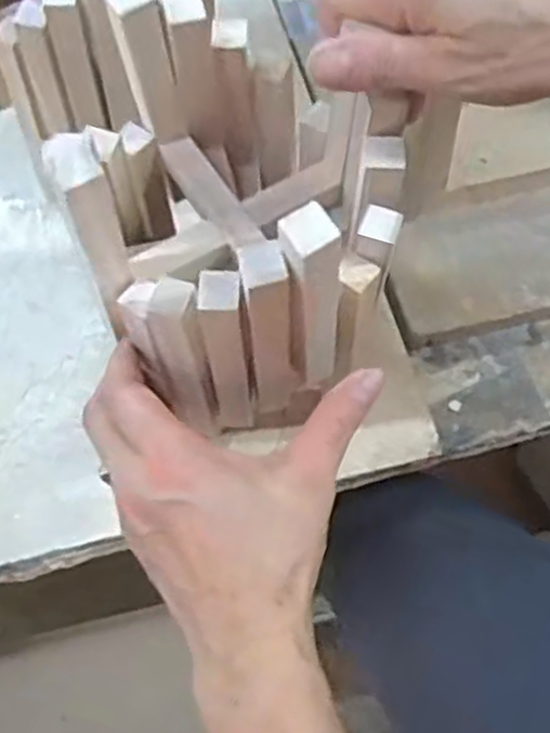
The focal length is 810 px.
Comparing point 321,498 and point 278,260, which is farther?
point 321,498

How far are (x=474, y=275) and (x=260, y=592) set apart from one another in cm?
29.6

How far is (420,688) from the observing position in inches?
18.89

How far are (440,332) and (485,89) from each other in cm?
23.0

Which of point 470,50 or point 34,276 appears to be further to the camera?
point 34,276

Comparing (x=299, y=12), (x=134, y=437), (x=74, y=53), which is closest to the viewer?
(x=134, y=437)

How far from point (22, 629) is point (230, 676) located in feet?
1.274

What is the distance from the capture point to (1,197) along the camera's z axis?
59.7 centimetres

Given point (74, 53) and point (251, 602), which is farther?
point (74, 53)

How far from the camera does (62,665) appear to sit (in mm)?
661

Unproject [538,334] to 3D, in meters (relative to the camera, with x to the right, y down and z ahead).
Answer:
(0.180, -0.022, 0.555)

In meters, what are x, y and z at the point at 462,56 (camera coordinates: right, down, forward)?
(0.076, -0.126, 0.331)

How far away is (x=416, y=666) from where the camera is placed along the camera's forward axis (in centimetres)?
48.8

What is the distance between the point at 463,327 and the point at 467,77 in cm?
23.5

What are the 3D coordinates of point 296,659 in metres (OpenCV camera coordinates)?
(0.009, 0.124, 0.343)

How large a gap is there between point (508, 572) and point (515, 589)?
11 millimetres

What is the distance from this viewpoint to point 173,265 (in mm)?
412

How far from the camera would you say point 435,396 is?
1.743 ft

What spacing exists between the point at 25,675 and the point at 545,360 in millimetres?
472

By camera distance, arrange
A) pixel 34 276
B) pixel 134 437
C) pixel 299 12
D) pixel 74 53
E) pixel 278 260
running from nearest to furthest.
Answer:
pixel 278 260 → pixel 134 437 → pixel 74 53 → pixel 34 276 → pixel 299 12

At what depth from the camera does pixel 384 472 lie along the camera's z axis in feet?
1.648

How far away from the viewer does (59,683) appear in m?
0.655

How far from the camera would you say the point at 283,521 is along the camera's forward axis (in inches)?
14.28
